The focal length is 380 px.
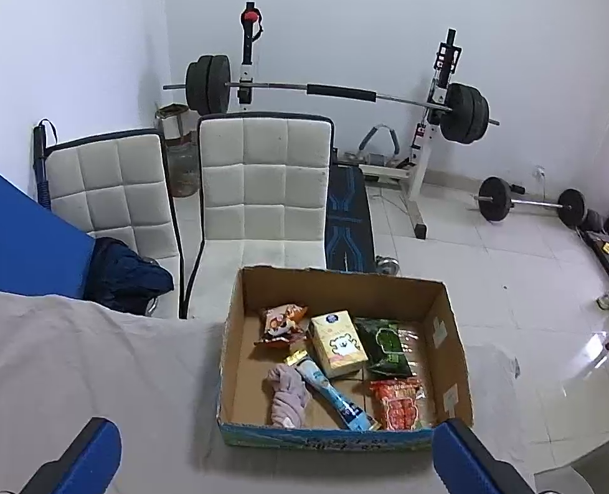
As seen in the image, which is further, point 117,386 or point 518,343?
point 518,343

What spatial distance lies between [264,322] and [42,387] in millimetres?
392

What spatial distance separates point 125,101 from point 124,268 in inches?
34.20

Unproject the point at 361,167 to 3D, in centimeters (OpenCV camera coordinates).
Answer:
(33.7, -47.3, 222.0)

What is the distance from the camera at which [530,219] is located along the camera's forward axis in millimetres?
2350

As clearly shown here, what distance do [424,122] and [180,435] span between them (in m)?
1.931

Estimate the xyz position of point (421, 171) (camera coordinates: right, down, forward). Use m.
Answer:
(0.666, -0.444, 2.098)

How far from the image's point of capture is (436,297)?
616 millimetres

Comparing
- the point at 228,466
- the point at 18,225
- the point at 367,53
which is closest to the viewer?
the point at 228,466

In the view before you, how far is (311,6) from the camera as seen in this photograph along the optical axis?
169.5cm

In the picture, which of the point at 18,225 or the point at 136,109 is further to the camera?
the point at 136,109

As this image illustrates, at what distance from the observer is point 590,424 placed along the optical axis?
49.28 inches

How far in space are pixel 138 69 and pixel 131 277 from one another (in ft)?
3.557

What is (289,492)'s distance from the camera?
1.421ft

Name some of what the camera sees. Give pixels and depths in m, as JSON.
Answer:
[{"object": "wrinkled grey cloth", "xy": [35, 384], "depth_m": 0.482}, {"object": "open cardboard box", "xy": [448, 346], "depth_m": 0.545}]

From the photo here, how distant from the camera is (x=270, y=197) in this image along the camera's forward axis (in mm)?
1173

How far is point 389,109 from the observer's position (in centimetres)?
204.2

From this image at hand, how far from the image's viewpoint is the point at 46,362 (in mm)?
515
